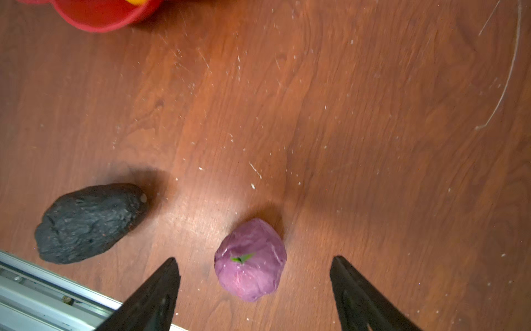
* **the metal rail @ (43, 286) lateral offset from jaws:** left 0.247 metres
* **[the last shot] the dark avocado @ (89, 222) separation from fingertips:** 0.146 metres
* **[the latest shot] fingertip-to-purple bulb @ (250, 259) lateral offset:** left 0.003 metres
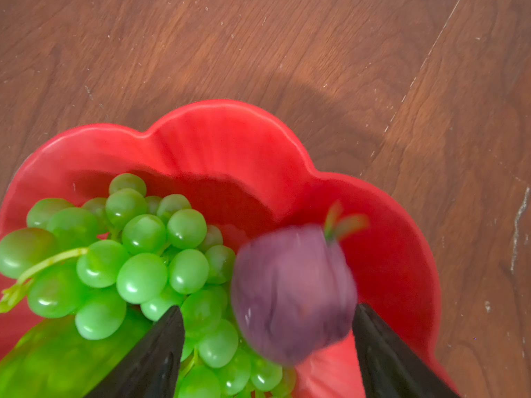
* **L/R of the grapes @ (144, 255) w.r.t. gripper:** left
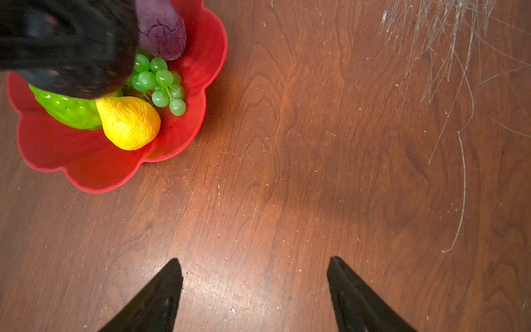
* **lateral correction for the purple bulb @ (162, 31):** left
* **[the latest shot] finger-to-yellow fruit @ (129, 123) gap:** 0.183 metres
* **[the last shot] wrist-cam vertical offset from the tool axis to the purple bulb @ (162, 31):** up 0.115 metres
